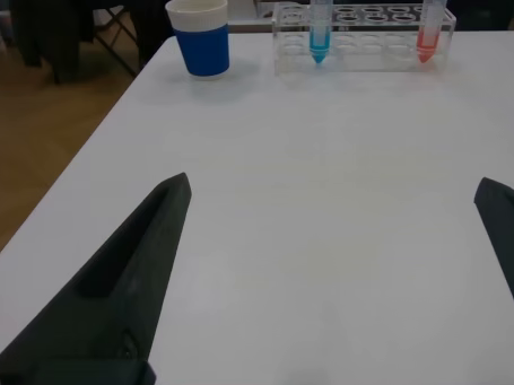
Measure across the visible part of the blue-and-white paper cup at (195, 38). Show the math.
Actual size ≈ 6.2 cm
Edge pixels: (177, 39), (227, 38)
Apparent size = √((227 - 177)² + (39 - 38)²) = 50 px
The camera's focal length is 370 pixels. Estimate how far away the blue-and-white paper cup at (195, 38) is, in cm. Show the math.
Depth = focal length · actual size / apparent size = 370 · 6.2 / 50 = 45.9 cm
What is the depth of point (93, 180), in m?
0.344
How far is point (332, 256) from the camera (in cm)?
27.6
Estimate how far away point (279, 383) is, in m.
0.209
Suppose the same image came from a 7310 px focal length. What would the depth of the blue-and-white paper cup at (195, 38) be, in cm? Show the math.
Depth = focal length · actual size / apparent size = 7310 · 6.2 / 50 = 906.4 cm
